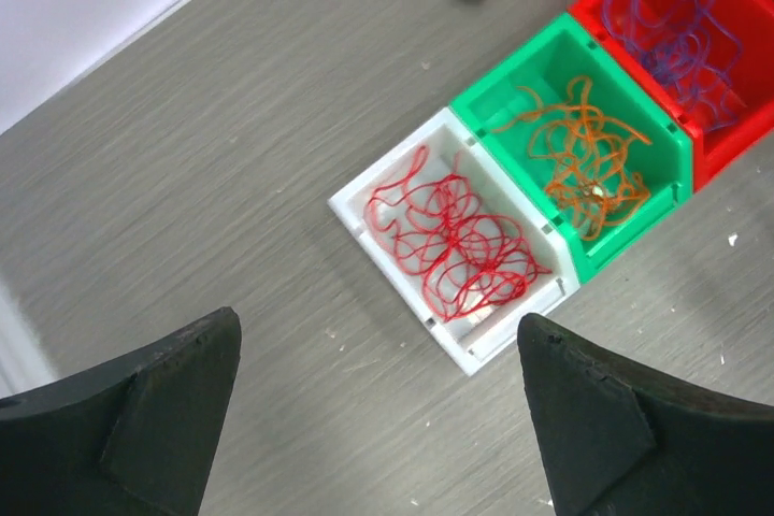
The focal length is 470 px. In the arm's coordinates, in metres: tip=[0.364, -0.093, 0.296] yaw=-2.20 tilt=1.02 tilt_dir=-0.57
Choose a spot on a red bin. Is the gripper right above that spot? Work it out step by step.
Red bin: at (759, 42)
Where the gripper would land: (410, 325)
Gap right in the picture: about 0.287 m
Gap up in the picture: about 0.225 m
Picture right, in the arm's axes = (cos(yaw), sin(yaw)) = (cos(-2.20), sin(-2.20)) = (-0.589, -0.808)
Picture up, in the arm's axes = (-sin(yaw), cos(yaw)) = (0.808, -0.589)
Move = gap right * picture right + gap up * picture up = 0.287 * (-0.589, -0.808) + 0.225 * (0.808, -0.589) = (0.013, -0.364) m
New position = tip + move = (0.364, -0.093) + (0.013, -0.364) = (0.377, -0.457) m
Distance to move = sqrt(0.013^2 + (-0.364)^2) = 0.364 m
Lined up (within 0.02 m)? 0.364 >= 0.02, so no
